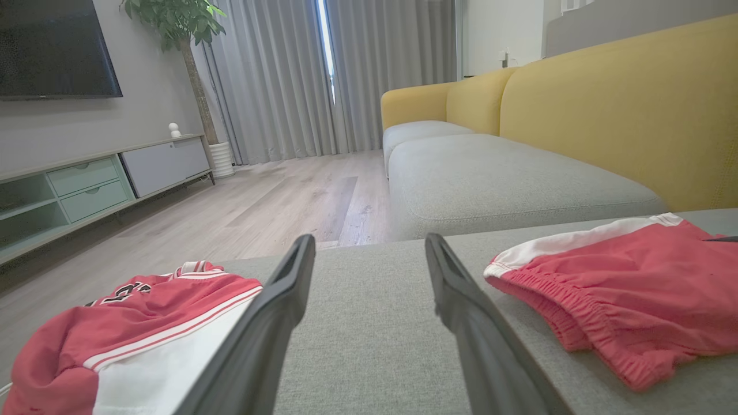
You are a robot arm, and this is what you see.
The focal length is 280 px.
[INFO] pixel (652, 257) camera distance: 9.1 in.
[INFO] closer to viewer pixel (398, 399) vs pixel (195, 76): Pixel (398, 399).
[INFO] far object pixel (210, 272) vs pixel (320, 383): Pixel (210, 272).
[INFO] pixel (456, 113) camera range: 88.6 in.
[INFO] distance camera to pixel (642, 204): 21.7 in.
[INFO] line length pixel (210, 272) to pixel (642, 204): 31.0 in.
